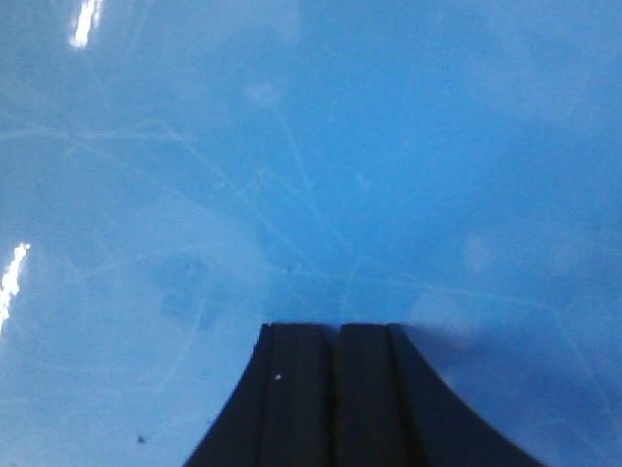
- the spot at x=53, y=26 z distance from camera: 10.4 cm
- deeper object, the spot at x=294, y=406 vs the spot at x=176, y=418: the spot at x=176, y=418
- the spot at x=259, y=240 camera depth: 11.7 cm
